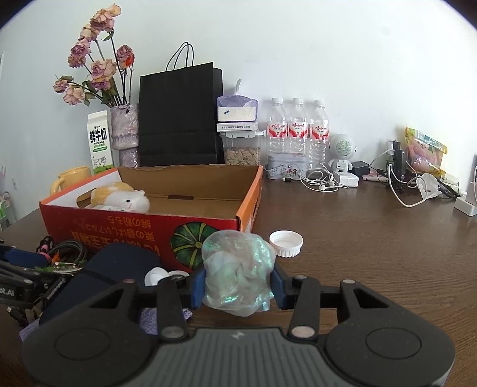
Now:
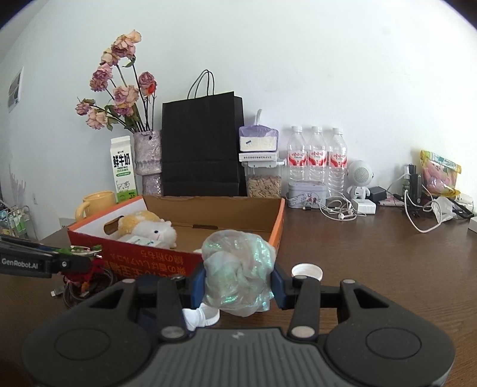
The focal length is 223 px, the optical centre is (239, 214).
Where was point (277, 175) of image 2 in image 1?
[256, 146]
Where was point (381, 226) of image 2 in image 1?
[364, 199]
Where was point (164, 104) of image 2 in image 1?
[142, 77]
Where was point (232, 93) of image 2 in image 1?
[211, 64]
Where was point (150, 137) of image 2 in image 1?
[127, 111]
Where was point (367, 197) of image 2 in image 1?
[349, 171]
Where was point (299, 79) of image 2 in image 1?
[281, 52]
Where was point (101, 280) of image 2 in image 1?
[71, 253]
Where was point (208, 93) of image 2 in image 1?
[186, 64]
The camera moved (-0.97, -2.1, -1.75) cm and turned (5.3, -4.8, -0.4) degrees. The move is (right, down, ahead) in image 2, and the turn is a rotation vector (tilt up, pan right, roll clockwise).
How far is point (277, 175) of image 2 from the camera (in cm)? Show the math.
Match in image 1: (256, 146)
Lens distortion: small
Without the rotation = (256, 146) rotated by (-5.3, 4.8, 0.4) degrees = (275, 168)
Parallax in y = 168 - 175 = -7 px, too small to triangulate
Depth ≈ 60.2 cm
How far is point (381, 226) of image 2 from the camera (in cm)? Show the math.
Match in image 1: (364, 199)
Lens distortion: too large to triangulate
Depth ≈ 43.8 cm
